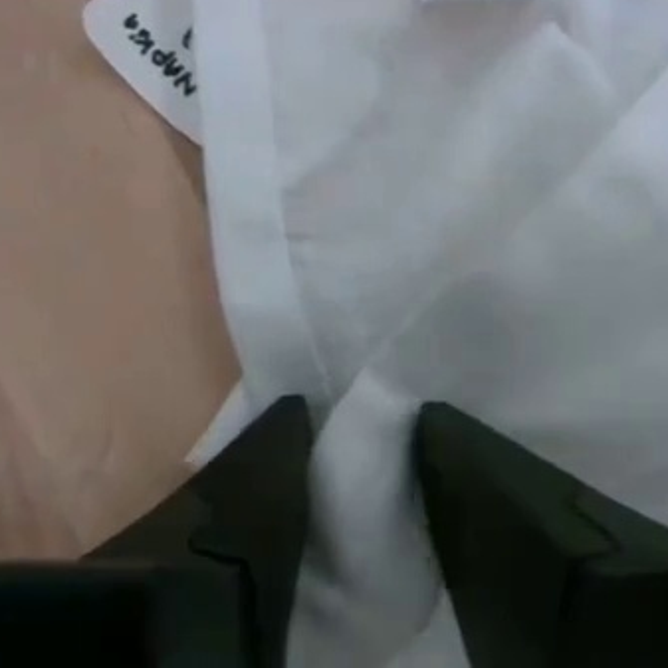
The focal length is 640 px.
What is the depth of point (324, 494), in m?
0.094
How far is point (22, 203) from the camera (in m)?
0.096
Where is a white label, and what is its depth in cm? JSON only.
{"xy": [137, 16], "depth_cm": 10.3}
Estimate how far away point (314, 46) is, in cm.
11.0
